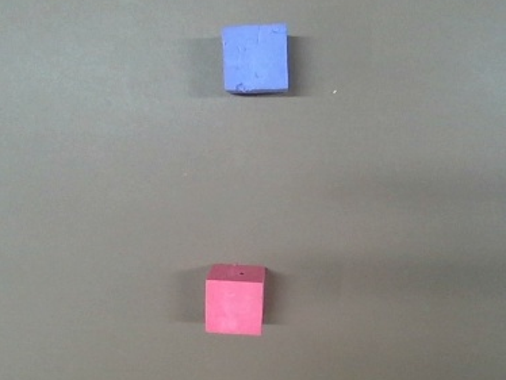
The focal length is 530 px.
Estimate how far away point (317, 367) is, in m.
0.629
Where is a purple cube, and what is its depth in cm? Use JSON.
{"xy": [256, 60], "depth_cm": 49.7}
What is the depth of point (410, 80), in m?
0.553
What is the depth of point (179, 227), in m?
0.597
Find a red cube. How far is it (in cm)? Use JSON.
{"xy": [234, 299], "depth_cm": 55.2}
